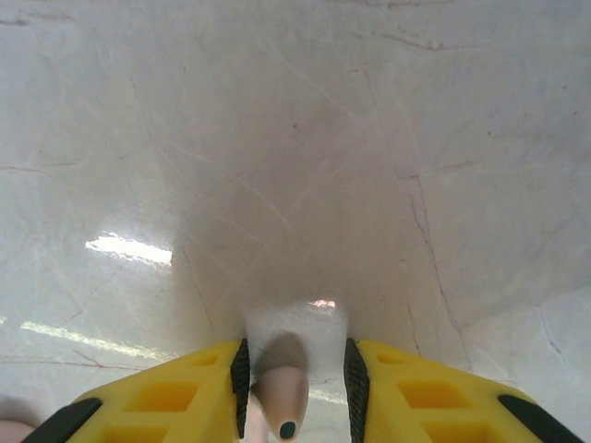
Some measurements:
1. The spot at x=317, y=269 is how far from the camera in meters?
0.082
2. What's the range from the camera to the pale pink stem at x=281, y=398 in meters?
0.087
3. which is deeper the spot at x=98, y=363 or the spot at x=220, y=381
spot at x=98, y=363
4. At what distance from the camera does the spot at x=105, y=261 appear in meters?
0.082
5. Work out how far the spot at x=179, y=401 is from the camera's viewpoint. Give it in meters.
0.070
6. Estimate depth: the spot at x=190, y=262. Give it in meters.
0.082
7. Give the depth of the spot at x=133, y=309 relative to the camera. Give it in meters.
0.087
